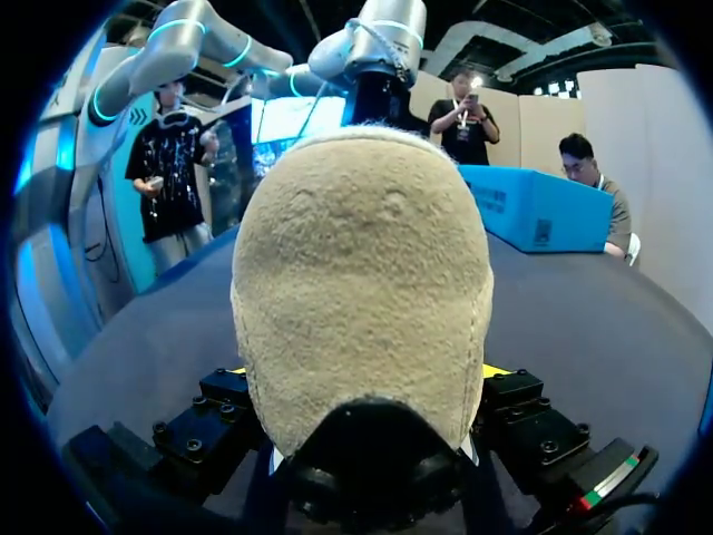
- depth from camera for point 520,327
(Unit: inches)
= 6.9
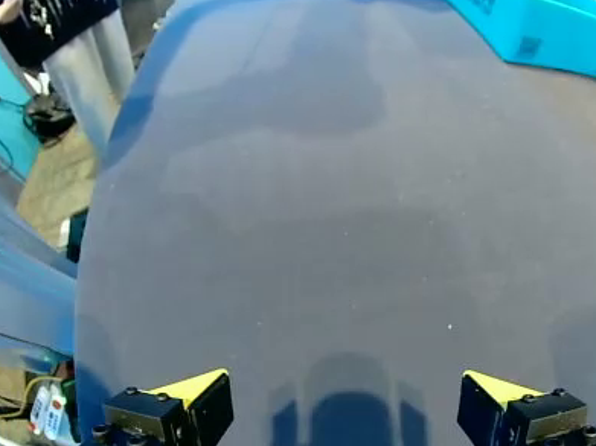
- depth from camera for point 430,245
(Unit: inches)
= 11.0
